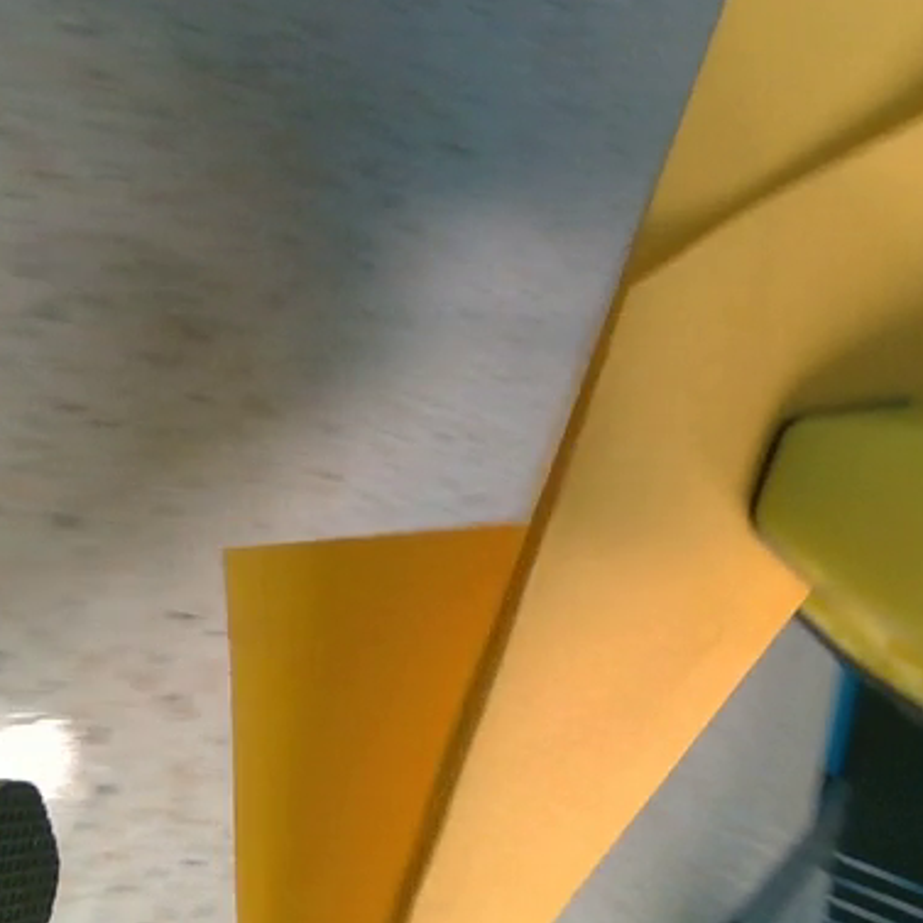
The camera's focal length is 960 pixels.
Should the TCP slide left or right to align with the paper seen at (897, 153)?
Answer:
right
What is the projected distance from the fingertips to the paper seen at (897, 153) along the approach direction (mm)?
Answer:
52
